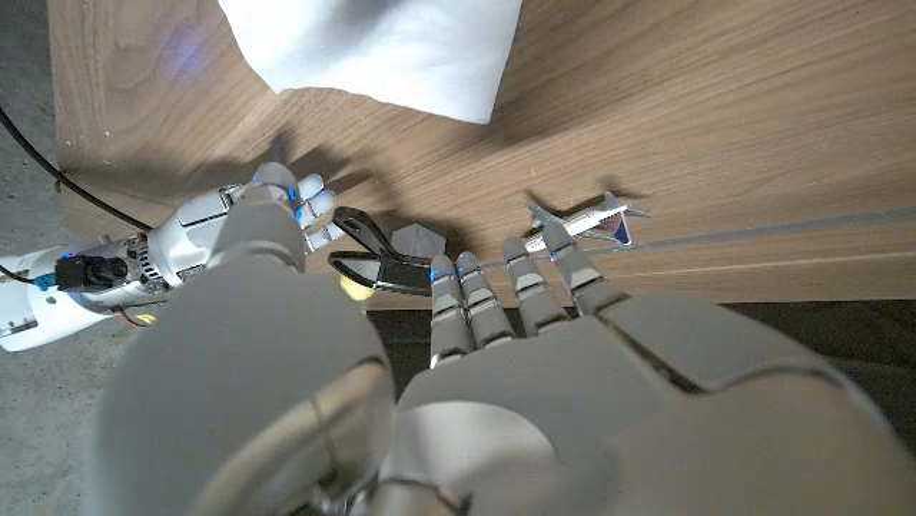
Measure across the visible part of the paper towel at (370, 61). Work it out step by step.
True size ≈ 15.3 cm
Edges: (248, 61), (504, 61)
Size in the image = 504 − 248 = 256 px
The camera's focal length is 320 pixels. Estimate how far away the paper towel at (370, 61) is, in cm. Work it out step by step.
Depth = focal length × true size ÷ size in the image = 320 × 15.3 ÷ 256 = 19.1 cm
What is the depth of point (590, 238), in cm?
33.7
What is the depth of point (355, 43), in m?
0.183
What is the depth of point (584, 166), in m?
0.255
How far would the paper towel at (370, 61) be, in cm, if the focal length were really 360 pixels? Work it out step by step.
Depth = focal length × true size ÷ size in the image = 360 × 15.3 ÷ 256 = 21.5 cm
